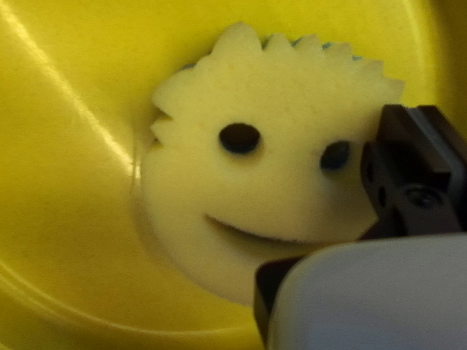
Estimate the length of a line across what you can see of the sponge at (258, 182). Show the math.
Real size ≈ 9.9 cm
Edge pixels: (233, 301), (289, 40)
Size in the image = √((289 − 233)² + (301 − 40)²) = 267 px
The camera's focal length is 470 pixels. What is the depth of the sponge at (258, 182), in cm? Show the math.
Depth = focal length × real size ÷ size in the image = 470 × 9.9 ÷ 267 = 17.4 cm
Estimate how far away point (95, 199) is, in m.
0.207
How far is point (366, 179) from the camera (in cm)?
14.8
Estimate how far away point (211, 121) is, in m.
0.166
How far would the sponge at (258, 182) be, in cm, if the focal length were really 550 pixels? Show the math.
Depth = focal length × real size ÷ size in the image = 550 × 9.9 ÷ 267 = 20.4 cm
